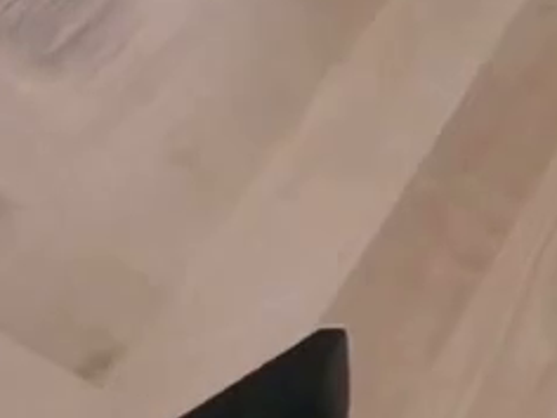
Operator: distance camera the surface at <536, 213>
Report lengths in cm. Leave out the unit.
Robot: 29.9
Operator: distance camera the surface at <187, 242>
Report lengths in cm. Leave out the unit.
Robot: 25.3
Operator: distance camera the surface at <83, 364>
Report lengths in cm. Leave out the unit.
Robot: 24.0
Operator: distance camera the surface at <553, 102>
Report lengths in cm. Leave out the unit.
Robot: 30.6
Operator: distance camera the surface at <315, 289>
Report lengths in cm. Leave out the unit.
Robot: 26.5
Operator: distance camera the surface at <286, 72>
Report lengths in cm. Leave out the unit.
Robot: 26.8
